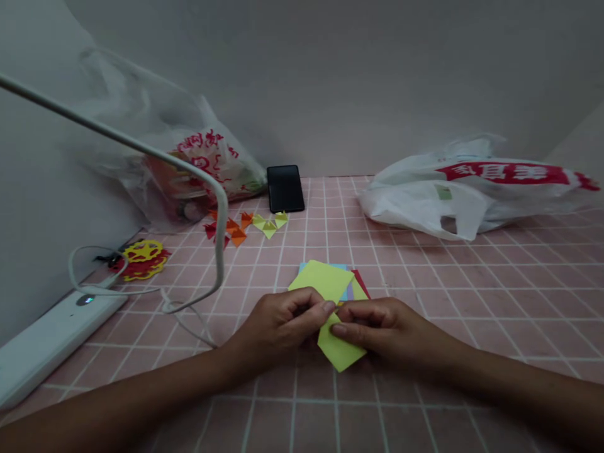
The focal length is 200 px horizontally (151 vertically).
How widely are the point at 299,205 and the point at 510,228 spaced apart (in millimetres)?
407

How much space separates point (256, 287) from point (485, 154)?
604 millimetres

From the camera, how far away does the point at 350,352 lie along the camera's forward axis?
0.600ft

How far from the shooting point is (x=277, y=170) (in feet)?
1.587

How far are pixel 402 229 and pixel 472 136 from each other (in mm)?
335

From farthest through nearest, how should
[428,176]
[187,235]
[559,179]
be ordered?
1. [187,235]
2. [428,176]
3. [559,179]

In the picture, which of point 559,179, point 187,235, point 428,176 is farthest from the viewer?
point 187,235

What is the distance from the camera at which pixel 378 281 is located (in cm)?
28.1

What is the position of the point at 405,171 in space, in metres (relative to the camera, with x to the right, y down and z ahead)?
(0.207, -0.144, 0.389)

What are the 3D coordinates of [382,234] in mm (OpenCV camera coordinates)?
(151, 20, 362)

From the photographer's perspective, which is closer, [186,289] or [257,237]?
[186,289]

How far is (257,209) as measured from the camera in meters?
0.456

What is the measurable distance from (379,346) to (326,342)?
51 millimetres

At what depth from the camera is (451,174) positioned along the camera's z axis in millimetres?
344

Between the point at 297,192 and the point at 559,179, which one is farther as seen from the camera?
the point at 297,192

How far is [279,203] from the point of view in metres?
0.436

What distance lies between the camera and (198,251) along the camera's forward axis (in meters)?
0.363

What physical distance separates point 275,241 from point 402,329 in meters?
0.256

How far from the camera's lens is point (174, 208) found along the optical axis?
383 mm

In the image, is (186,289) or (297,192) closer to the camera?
(186,289)

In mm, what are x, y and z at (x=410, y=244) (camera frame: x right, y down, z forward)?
(190, 41, 337)

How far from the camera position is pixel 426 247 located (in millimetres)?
328

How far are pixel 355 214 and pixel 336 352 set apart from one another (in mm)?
311
